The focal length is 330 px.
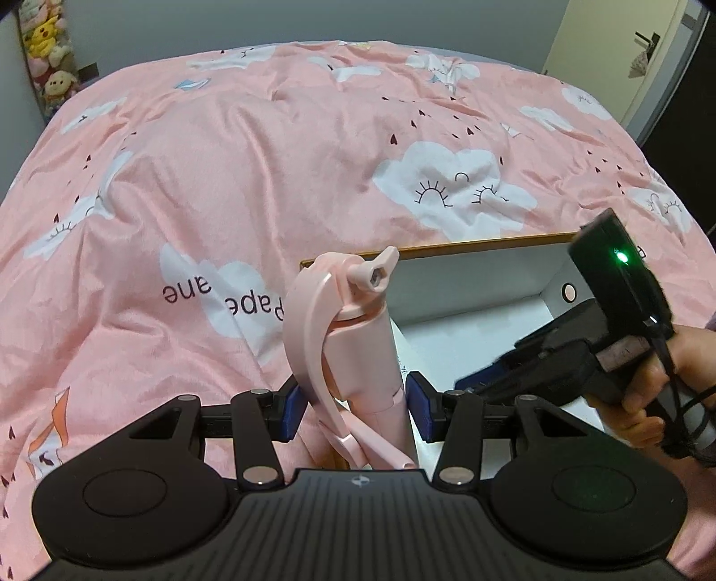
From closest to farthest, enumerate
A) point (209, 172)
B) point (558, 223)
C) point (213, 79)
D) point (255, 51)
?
point (209, 172) → point (558, 223) → point (213, 79) → point (255, 51)

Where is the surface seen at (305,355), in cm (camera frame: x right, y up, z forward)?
(-1.9, -2.0, 11.4)

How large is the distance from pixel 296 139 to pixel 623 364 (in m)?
0.374

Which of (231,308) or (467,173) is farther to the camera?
(467,173)

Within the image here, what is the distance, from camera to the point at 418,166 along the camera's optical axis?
40.7cm

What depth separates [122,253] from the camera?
24.1 cm

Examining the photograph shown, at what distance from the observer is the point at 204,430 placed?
3.56 inches

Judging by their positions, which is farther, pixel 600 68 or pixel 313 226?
pixel 600 68

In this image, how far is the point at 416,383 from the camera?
0.136 meters

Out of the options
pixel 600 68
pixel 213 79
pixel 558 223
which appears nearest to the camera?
pixel 558 223

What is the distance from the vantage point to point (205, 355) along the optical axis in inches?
10.49

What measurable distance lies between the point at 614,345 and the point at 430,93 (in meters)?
0.556

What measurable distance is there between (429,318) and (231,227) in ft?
0.733

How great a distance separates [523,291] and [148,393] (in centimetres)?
40.0

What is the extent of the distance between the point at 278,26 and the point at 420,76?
4.322 feet

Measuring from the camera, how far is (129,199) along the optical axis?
264 millimetres

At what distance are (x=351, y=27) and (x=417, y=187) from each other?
66.15 inches

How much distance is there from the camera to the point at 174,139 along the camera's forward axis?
308 mm

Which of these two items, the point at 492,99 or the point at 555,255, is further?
the point at 492,99

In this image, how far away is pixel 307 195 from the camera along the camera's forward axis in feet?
1.116

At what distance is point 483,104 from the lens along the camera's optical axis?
599 mm

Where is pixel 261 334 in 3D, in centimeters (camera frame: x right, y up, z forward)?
(-9.0, -3.3, 29.6)

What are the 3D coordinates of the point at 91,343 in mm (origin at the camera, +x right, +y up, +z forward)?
(-249, -41, 234)
